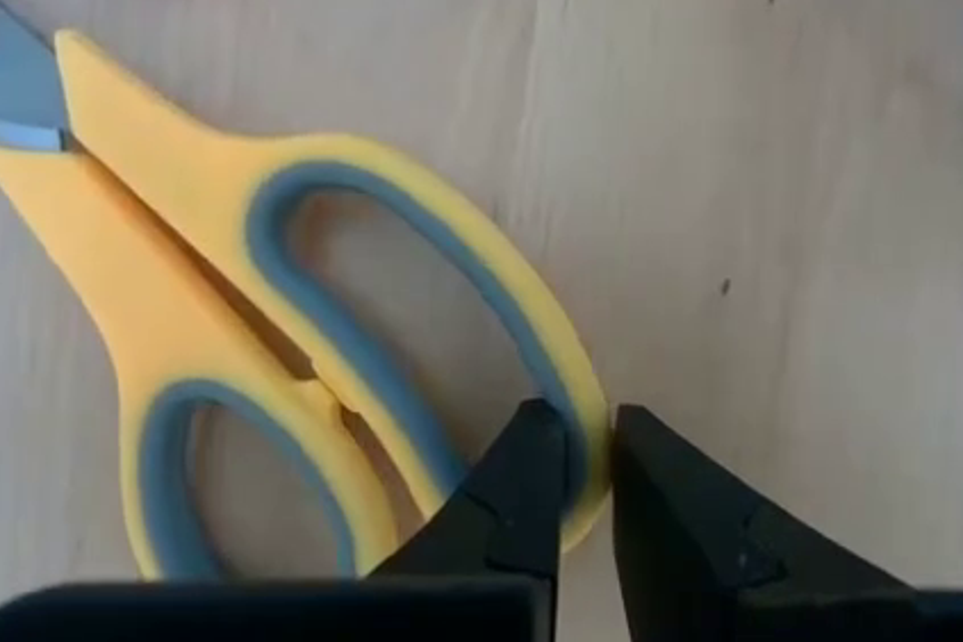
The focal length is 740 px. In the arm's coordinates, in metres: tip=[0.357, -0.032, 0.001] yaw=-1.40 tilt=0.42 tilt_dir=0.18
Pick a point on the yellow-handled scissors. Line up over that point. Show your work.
Yellow-handled scissors: pixel (89, 171)
Going straight down, the gripper lands at: (589, 441)
Gap right in the picture ≈ -0.075 m
Gap up in the picture ≈ 0.040 m
Picture right, in the arm's axes = (cos(yaw), sin(yaw)) = (cos(-1.40), sin(-1.40)) = (0.170, -0.985)
Picture up, in the arm's axes = (-sin(yaw), cos(yaw)) = (0.985, 0.170)
Move = gap right × picture right + gap up × picture up = -0.075 × (0.170, -0.985) + 0.040 × (0.985, 0.170) = (0.027, 0.081) m
Target = tip + move = (0.357, -0.032) + (0.027, 0.081) = (0.384, 0.049) m
Distance to move = √(0.027² + 0.081²) = 0.085 m
Lined up to begin with (within 0.02 m)? 0.085 ≥ 0.02, so no
